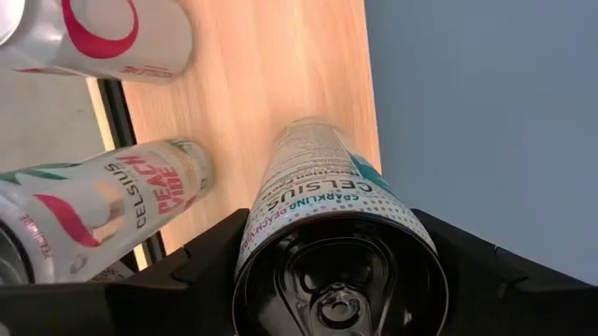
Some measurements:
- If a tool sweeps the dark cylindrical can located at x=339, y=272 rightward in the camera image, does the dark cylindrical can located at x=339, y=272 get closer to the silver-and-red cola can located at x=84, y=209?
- no
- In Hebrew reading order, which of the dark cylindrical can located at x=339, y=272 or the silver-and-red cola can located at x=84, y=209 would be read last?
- the silver-and-red cola can
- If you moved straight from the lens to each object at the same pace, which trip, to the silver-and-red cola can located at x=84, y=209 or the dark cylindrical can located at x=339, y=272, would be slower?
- the silver-and-red cola can
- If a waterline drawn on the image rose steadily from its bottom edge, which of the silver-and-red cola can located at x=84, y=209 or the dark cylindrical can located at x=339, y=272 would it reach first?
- the dark cylindrical can
